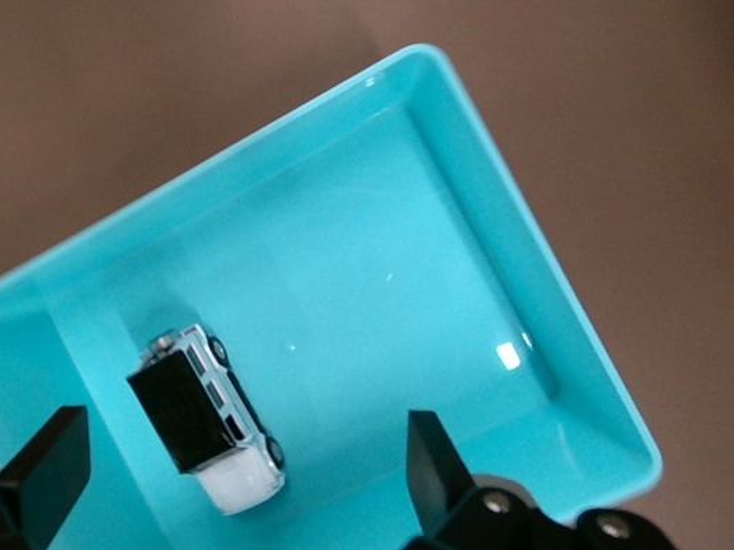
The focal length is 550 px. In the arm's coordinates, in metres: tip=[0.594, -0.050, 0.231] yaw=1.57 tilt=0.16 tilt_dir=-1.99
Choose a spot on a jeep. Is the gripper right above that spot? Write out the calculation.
Jeep: pixel (202, 416)
Where the gripper would land: (310, 304)
Offset right in the picture ≈ -0.057 m
Offset up in the picture ≈ -0.056 m
Picture right, in the arm's axes = (cos(yaw), sin(yaw)) = (cos(1.57), sin(1.57)) = (0.001, 1.000)
Picture up, in the arm's axes = (-sin(yaw), cos(yaw)) = (-1.000, 0.001)
Move = offset right × picture right + offset up × picture up = -0.057 × (0.001, 1.000) + (-0.056) × (-1.000, 0.001) = (0.056, -0.057) m
New position = tip + move = (0.594, -0.050) + (0.056, -0.057) = (0.650, -0.107) m
Distance to move = √(0.056² + (-0.057)²) = 0.080 m
Lined up (within 0.02 m)? 0.080 ≥ 0.02, so no
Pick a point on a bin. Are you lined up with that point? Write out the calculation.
Bin: pixel (397, 249)
Where the gripper would land: (310, 304)
Offset right in the picture ≈ 0.054 m
Offset up in the picture ≈ 0.035 m
Picture right, in the arm's axes = (cos(yaw), sin(yaw)) = (cos(1.57), sin(1.57)) = (0.001, 1.000)
Picture up, in the arm's axes = (-sin(yaw), cos(yaw)) = (-1.000, 0.001)
Move = offset right × picture right + offset up × picture up = 0.054 × (0.001, 1.000) + 0.035 × (-1.000, 0.001) = (-0.035, 0.054) m
New position = tip + move = (0.594, -0.050) + (-0.035, 0.054) = (0.559, 0.004) m
Distance to move = √((-0.035)² + 0.054²) = 0.064 m
Lined up (within 0.02 m)? 0.064 ≥ 0.02, so no
